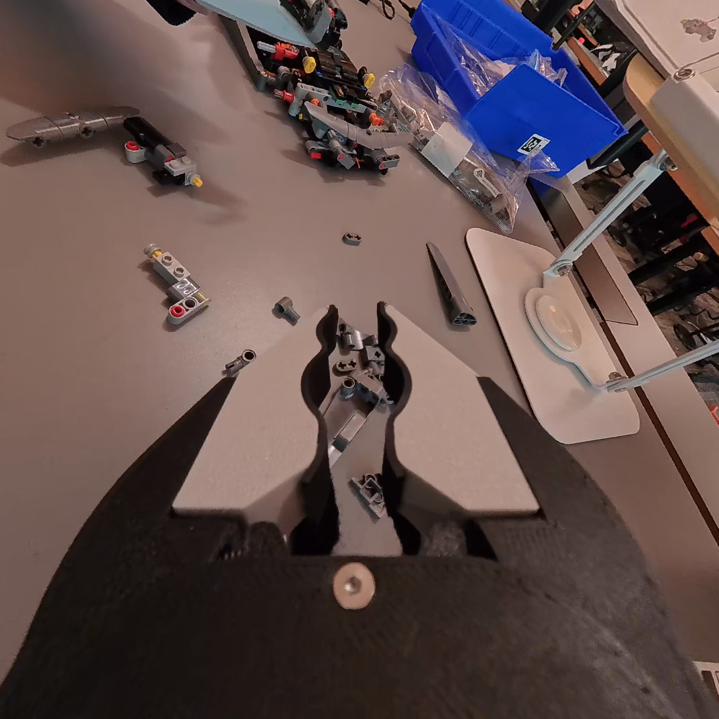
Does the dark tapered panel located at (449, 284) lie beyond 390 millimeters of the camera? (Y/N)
N

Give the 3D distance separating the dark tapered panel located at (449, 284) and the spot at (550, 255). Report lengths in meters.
0.224 meters

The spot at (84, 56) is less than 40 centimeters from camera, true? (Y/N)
Y

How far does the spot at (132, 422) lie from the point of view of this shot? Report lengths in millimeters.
152 millimeters

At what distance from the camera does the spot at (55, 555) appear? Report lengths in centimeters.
12.6 centimeters

